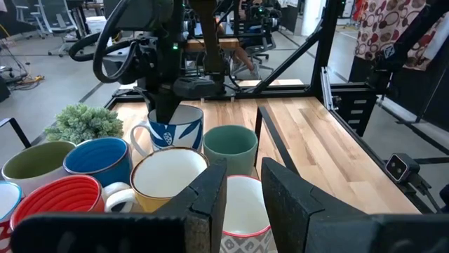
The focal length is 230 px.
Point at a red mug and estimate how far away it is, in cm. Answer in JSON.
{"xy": [59, 204], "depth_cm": 28.8}
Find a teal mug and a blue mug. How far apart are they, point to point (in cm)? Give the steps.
Teal mug: at (231, 148), depth ~ 41.3 cm
Blue mug: at (99, 161), depth ~ 36.8 cm
Difference in the image plane ~ 21.7 cm
Depth difference = 41.3 - 36.8 = 4.5 cm
Distance = sqrt(difference in the image plane**2 + depth difference**2) = sqrt(21.7**2 + 4.5**2) = 22.2 cm
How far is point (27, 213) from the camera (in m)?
0.249
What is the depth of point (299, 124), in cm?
68.0
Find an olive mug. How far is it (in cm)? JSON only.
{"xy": [35, 165], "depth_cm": 36.2}
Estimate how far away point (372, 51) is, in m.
2.582
